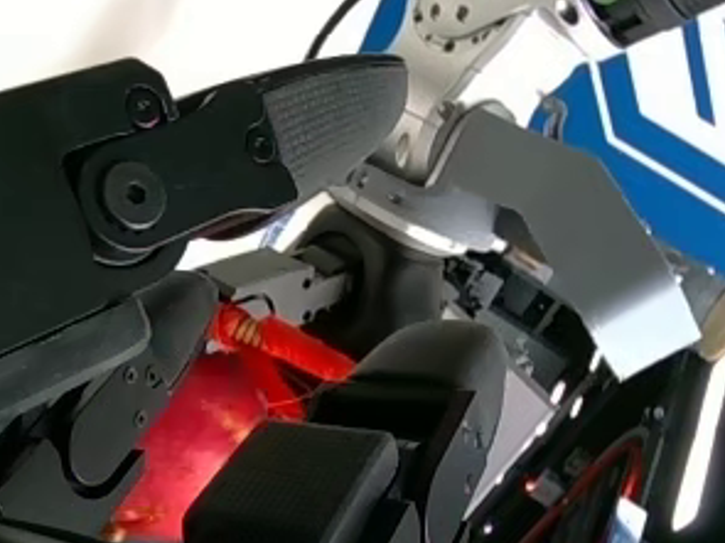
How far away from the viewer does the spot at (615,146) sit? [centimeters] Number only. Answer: 126.1
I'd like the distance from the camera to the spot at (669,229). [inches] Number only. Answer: 50.7
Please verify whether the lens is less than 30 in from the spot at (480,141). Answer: Yep.
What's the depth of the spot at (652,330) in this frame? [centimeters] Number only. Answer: 31.6
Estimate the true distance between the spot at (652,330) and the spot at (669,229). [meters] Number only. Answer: 1.021
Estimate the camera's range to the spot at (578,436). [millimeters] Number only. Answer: 5834
